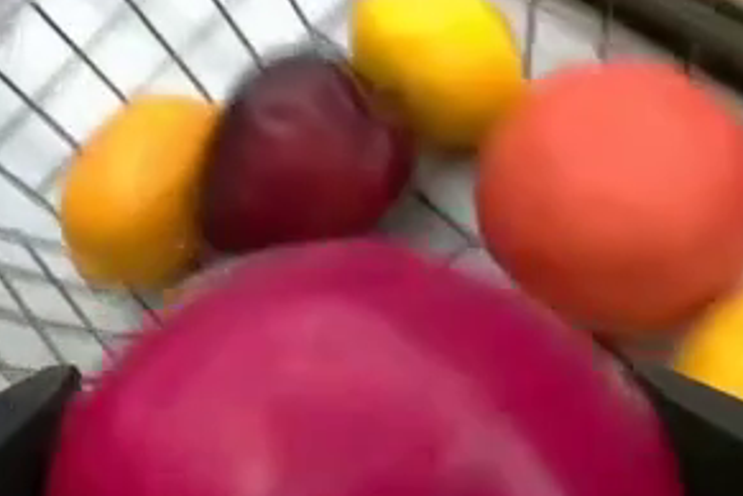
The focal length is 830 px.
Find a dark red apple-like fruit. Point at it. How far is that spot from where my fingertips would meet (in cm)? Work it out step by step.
Where the fingertips would meet: pixel (352, 406), depth: about 10.9 cm
Dark red apple-like fruit: pixel (307, 167), depth: about 25.8 cm
Forward = object depth - fingertip depth = 25.8 - 10.9 = 14.9 cm
Right of the fingertips: about 0.1 cm
Down from the fingertips: about -4.9 cm
Straight-line distance = sqrt(forward^2 + right^2 + down^2) = sqrt(14.9^2 + 0.1^2 + (-4.9)^2) = 15.7 cm
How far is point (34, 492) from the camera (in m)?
0.09
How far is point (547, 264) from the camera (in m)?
0.23
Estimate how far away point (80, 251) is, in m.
0.29
